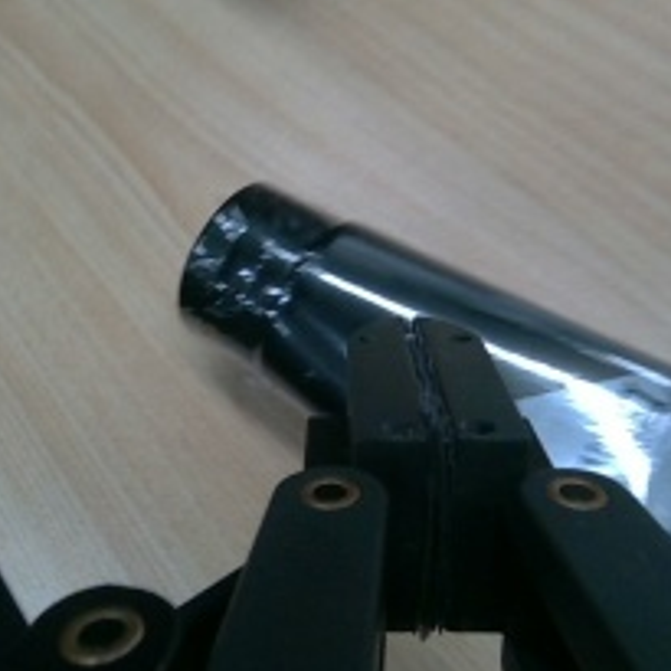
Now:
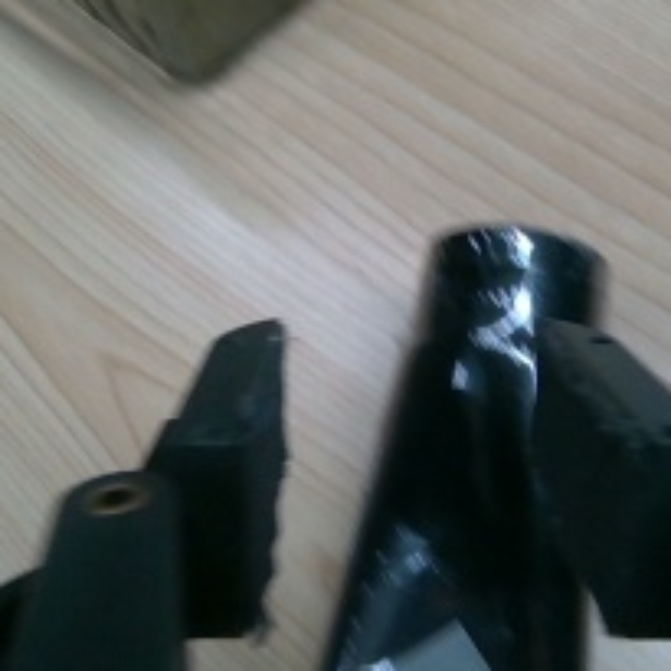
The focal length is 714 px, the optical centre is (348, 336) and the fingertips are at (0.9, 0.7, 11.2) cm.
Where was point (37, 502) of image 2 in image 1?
[155, 312]
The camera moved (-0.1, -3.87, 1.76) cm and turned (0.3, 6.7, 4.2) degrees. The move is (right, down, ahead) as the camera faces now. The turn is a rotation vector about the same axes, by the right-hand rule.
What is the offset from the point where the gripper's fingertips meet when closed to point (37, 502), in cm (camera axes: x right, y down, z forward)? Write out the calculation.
In image 1: (155, 312)
Lens distortion: small
With the camera's turn undone = (155, 312) rotated by (-0.3, -6.7, -4.2) degrees = (61, 333)
Disparity in y = 333 - 502 = -169 px
Pixels from centre = 333 - 336 = -3 px
Depth = (focal length * move down - pixels from centre * move ahead) / disparity = (714 * (-3.87) - (-3) * 1.76) / (-169) = (-2763.18 - (-5.28)) / (-169) = -2757.9 / (-169) = 16.3 cm
Right of the camera = (x - centre x) * depth / focal length = (37 - 348) * 16.3 / 714 = -7.1 cm
Down from the camera = (y - centre y) * depth / focal length = (502 - 336) * 16.3 / 714 = 3.8 cm
From the fingertips = (right, down, depth) - fingertips = (-7.1, 3.8, 16.3) - (0.9, 0.7, 11.2) = (-8.0, 3.1, 5.1) cm
Between the fingers? no
